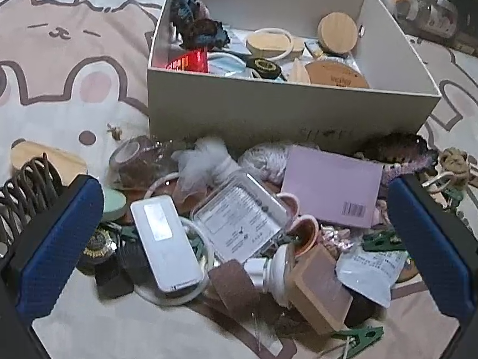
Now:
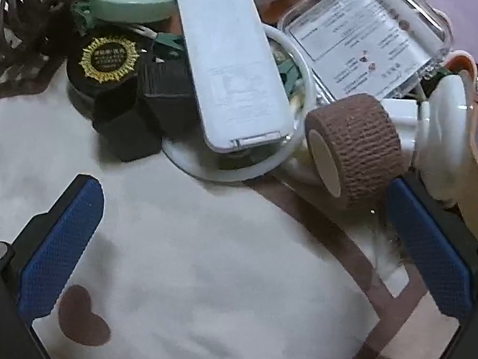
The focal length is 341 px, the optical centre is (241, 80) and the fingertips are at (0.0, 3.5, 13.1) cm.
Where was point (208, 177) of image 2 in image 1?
[161, 303]
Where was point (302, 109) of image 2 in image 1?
[207, 263]
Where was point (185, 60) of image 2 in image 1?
[141, 245]
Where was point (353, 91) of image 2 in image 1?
[234, 252]
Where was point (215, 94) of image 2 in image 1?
[159, 263]
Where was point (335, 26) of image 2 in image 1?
[224, 213]
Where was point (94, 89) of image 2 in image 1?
[92, 261]
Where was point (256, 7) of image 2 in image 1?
[176, 209]
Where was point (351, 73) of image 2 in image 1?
[234, 240]
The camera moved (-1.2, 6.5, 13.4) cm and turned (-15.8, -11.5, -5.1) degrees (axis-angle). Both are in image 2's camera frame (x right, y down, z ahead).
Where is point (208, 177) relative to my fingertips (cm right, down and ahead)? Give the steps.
Same point in image 1: (161, 303)
Lens distortion: too large to triangulate
Depth by eye ≈ 15.1 cm
Right of the camera = (x - centre x) * depth / focal length = (208 - 241) * 15.1 / 341 = -1.5 cm
Down from the camera = (y - centre y) * depth / focal length = (177 - 80) * 15.1 / 341 = 4.3 cm
From the fingertips = (right, down, depth) - fingertips = (-1.5, 4.3, 15.1) - (0.0, 3.5, 13.1) = (-1.5, 0.8, 2.0) cm
Between the fingers? no
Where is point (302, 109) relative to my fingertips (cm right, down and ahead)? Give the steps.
Same point in image 1: (207, 263)
Lens distortion: too large to triangulate
Depth by eye ≈ 15.7 cm
Right of the camera = (x - centre x) * depth / focal length = (302 - 241) * 15.7 / 341 = 2.8 cm
Down from the camera = (y - centre y) * depth / focal length = (109 - 80) * 15.7 / 341 = 1.3 cm
From the fingertips = (right, down, depth) - fingertips = (2.8, 1.3, 15.7) - (0.0, 3.5, 13.1) = (2.8, -2.2, 2.6) cm
Between the fingers? no
